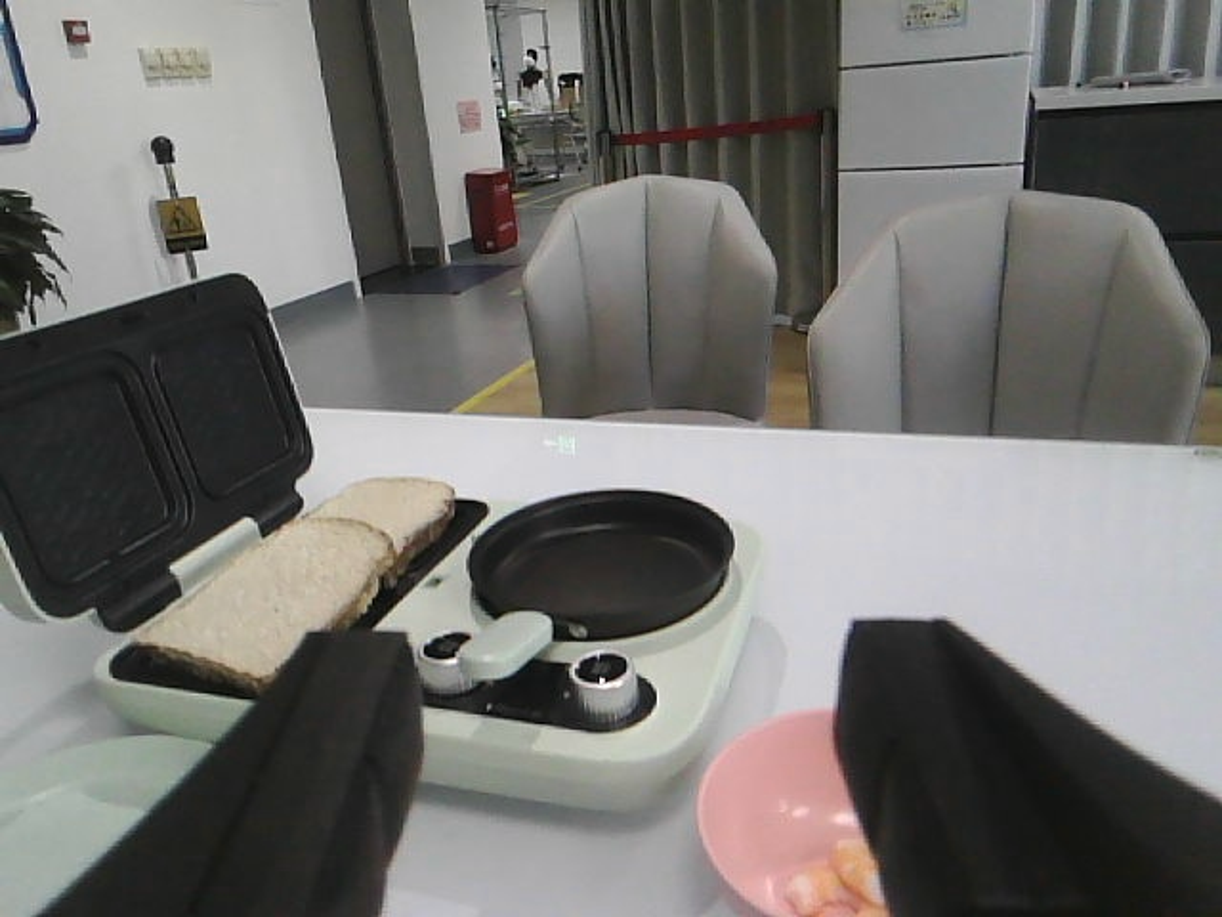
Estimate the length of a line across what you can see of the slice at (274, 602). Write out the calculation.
Physical span ≈ 13.1 cm
Edge pixels: (190, 667), (373, 528)
Apparent span = √((373 − 190)² + (667 − 528)²) = 230 px
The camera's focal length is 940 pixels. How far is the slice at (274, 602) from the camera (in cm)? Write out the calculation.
Depth = focal length × physical span ÷ apparent span = 940 × 13.1 ÷ 230 = 53.5 cm
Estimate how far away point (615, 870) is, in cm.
43.7
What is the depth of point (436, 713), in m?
0.461
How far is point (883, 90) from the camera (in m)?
3.038
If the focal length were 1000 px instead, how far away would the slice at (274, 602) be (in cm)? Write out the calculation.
Depth = focal length × physical span ÷ apparent span = 1000 × 13.1 ÷ 230 = 57.0 cm
